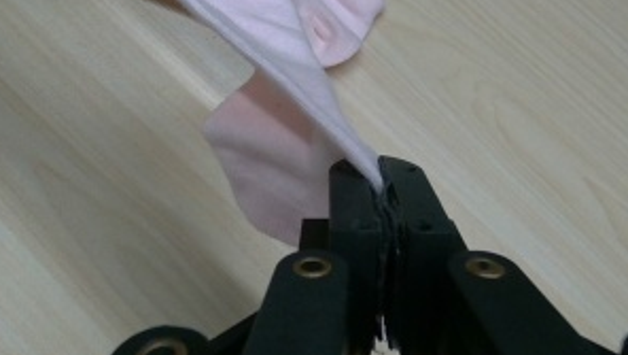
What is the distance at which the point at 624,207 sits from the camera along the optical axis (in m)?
0.260

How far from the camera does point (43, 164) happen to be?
7.51 inches

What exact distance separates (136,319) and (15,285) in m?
0.045

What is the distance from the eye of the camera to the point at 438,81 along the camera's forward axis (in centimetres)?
25.5

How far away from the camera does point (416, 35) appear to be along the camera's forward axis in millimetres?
262

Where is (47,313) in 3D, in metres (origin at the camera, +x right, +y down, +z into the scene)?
(-0.098, 0.050, 0.175)

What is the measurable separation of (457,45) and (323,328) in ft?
0.806

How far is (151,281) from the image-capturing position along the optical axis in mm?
186

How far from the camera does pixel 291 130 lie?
106mm

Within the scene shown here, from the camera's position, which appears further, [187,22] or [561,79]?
[561,79]

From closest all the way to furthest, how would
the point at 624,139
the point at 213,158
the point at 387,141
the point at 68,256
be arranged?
the point at 68,256 → the point at 213,158 → the point at 387,141 → the point at 624,139

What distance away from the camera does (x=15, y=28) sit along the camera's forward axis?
0.677 feet

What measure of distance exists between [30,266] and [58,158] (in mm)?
44

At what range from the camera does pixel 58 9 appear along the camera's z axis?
214 millimetres

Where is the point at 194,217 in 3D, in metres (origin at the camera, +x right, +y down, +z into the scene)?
(-0.051, 0.017, 0.199)

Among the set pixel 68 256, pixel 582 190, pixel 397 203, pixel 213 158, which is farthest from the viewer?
pixel 582 190

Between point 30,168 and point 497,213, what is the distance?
21.6 cm

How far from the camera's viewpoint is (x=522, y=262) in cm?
23.1

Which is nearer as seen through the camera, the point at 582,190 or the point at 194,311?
the point at 194,311

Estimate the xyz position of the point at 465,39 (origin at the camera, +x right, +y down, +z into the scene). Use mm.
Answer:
(91, -83, 271)

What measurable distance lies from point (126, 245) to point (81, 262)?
0.055 feet

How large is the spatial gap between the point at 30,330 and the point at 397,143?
175 millimetres

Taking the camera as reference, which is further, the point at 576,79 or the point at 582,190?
the point at 576,79
